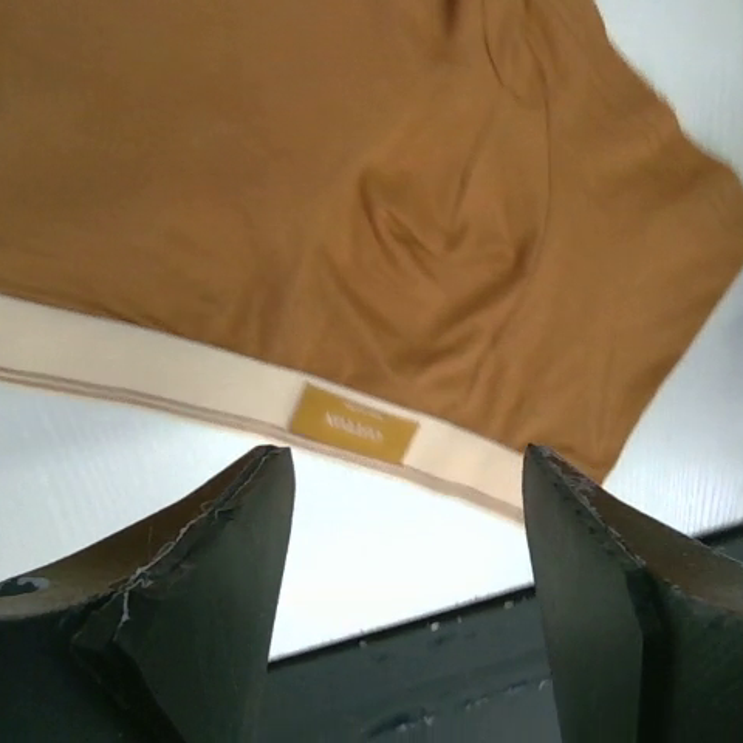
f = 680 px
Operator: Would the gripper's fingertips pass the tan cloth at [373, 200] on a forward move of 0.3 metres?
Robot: Yes
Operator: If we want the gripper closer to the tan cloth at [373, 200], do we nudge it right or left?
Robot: Left
